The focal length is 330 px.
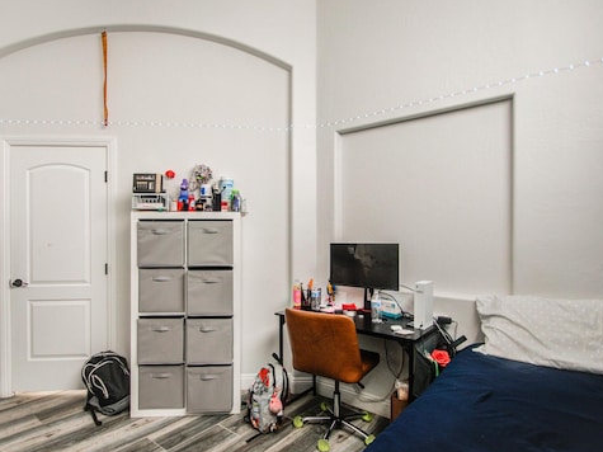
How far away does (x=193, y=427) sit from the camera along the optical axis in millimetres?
2294

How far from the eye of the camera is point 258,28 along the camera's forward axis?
292 cm

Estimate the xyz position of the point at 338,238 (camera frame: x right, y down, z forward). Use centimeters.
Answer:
(31, 10, 283)

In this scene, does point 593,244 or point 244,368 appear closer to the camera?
point 593,244

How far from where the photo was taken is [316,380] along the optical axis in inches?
110

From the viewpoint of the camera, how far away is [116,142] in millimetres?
2840

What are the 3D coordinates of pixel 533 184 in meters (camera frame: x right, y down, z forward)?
(1.39, -0.25, 2.00)

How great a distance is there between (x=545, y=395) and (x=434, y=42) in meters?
2.25

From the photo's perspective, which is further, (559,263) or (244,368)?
(244,368)

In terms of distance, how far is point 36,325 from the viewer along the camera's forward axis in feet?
9.02

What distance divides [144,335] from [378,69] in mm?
2727

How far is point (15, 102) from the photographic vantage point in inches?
110

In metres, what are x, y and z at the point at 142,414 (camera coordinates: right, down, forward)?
(-1.18, 1.40, 2.41)

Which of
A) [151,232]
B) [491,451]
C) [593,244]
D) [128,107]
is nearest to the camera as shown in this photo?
[491,451]

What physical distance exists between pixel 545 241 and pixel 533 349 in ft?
2.09

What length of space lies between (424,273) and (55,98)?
341 cm

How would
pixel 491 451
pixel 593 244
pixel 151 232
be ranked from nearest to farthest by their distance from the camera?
pixel 491 451 → pixel 593 244 → pixel 151 232

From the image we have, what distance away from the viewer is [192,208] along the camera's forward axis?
262 centimetres

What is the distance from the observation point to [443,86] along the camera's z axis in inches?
91.7

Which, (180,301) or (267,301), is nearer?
(180,301)

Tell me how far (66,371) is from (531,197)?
12.4 ft

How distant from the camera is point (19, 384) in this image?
107 inches

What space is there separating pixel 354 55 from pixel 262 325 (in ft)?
8.08
